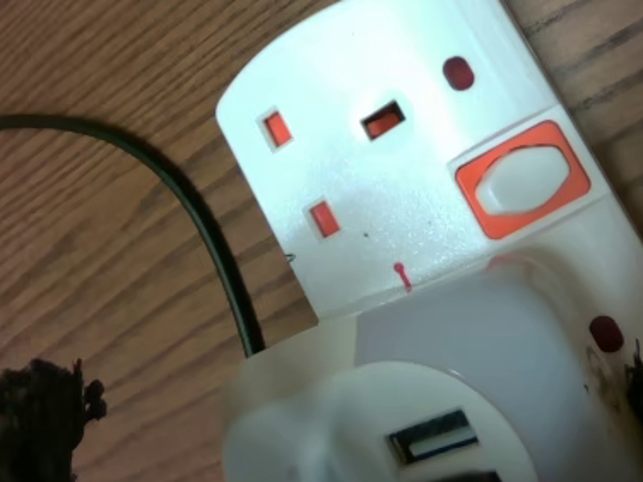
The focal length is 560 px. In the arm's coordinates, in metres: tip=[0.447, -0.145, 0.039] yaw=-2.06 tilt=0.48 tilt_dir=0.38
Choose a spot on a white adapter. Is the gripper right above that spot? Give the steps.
White adapter: pixel (489, 296)
Where the gripper would land: (352, 394)
Offset right in the picture ~ 0.022 m
Offset up in the picture ~ 0.022 m
Picture right, in the arm's axes = (cos(yaw), sin(yaw)) = (cos(-2.06), sin(-2.06)) = (-0.470, -0.883)
Picture up, in the arm's axes = (-sin(yaw), cos(yaw)) = (0.883, -0.470)
Move = offset right * picture right + offset up * picture up = 0.022 * (-0.470, -0.883) + 0.022 * (0.883, -0.470) = (0.009, -0.030) m
Goal = tip + move = (0.447, -0.145) + (0.009, -0.030) = (0.456, -0.175) m
Length of the move = sqrt(0.009**2 + (-0.030)**2) = 0.031 m
Lined up (within 0.02 m)? 0.031 >= 0.02, so no
